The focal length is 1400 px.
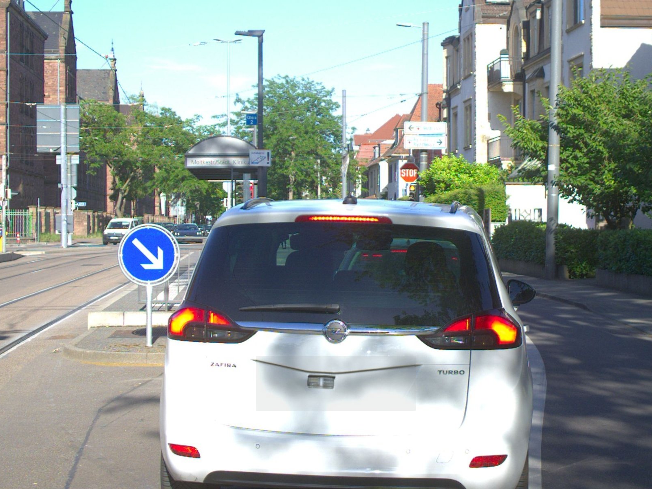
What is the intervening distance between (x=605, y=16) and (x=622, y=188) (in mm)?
16974

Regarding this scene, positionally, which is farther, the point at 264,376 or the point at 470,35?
the point at 470,35

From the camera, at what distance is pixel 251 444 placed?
20.5 ft

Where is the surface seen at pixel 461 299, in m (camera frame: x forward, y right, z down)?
(6.31, 0.61, 0.25)

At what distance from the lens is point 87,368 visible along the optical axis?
1436cm

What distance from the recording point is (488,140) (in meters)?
67.1

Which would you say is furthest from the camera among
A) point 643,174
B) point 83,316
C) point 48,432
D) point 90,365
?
point 643,174

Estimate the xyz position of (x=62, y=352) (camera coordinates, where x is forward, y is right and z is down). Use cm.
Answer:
(1556, -294, 119)

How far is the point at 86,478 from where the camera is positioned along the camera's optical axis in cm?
827

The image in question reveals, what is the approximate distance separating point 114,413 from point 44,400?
41.5 inches

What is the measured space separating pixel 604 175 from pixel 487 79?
33.7m

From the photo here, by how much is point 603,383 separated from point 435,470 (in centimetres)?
786

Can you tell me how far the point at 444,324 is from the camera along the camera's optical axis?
614 centimetres

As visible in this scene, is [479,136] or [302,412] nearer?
[302,412]

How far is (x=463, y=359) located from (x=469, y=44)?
67947 mm

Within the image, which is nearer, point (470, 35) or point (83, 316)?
point (83, 316)

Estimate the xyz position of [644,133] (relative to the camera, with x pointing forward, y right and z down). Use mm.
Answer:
(30078, 6845, -2381)

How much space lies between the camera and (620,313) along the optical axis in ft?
77.3

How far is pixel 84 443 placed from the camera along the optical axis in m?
9.50

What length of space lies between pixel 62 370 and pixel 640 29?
38.9 metres

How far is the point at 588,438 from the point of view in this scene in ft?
33.7

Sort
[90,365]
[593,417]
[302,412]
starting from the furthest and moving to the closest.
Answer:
[90,365], [593,417], [302,412]

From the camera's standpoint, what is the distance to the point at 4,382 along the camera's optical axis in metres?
13.0
